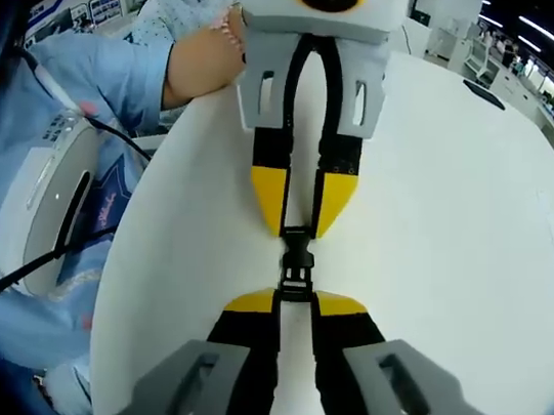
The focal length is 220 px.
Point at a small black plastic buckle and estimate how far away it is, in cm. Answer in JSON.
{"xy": [294, 286], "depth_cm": 12.7}
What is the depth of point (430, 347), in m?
0.103
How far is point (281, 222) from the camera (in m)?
0.135
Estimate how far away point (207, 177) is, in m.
0.173
